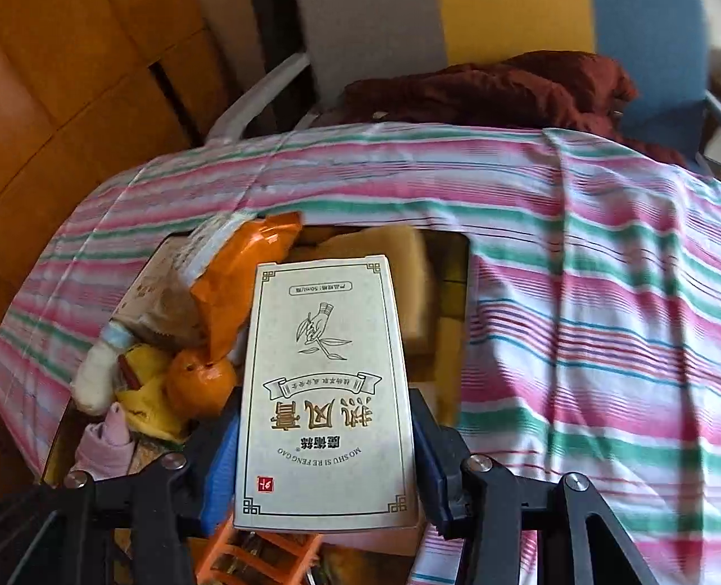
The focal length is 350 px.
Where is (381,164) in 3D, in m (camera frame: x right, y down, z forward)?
(0.024, -0.134, 0.345)

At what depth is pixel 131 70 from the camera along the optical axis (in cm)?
71.1

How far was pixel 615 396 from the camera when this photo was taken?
169mm

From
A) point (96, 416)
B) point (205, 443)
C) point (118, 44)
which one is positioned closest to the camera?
point (205, 443)

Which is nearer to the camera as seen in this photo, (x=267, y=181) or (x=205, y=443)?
(x=205, y=443)

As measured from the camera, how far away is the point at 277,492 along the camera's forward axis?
0.081 meters

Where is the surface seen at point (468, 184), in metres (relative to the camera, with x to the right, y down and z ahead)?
(0.101, -0.099, 0.298)

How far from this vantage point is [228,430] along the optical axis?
0.086 m

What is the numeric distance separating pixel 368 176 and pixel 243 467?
0.998 ft

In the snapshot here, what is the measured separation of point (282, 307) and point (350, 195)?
0.228 m

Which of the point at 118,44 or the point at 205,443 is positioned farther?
the point at 118,44

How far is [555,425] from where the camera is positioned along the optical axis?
173 mm

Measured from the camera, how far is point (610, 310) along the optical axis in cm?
19.9

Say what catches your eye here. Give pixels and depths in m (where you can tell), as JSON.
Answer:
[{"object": "container", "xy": [450, 348]}, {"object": "maroon cloth", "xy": [494, 89], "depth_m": 0.452}]

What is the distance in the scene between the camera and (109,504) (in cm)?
5.3

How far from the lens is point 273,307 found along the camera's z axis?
0.116m

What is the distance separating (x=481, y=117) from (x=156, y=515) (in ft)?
1.953

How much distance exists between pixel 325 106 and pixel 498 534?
1.035 meters
